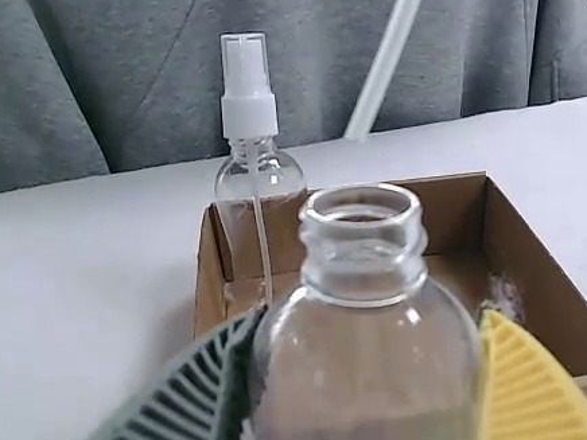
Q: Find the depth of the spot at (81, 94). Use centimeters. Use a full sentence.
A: The distance between the lens and the spot at (81, 94) is 50.7 centimeters.
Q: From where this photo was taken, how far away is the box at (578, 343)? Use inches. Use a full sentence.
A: The box at (578, 343) sits 10.6 inches from the camera.
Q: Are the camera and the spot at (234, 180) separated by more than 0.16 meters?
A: yes
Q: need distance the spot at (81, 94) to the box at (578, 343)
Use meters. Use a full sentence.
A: The 3D distance between the spot at (81, 94) and the box at (578, 343) comes to 0.415 meters.
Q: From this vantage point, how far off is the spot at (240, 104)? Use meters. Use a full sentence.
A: From where the picture was taken, the spot at (240, 104) is about 0.261 meters away.
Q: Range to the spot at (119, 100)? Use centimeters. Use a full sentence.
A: The distance from the camera to the spot at (119, 100) is 50.7 centimeters.
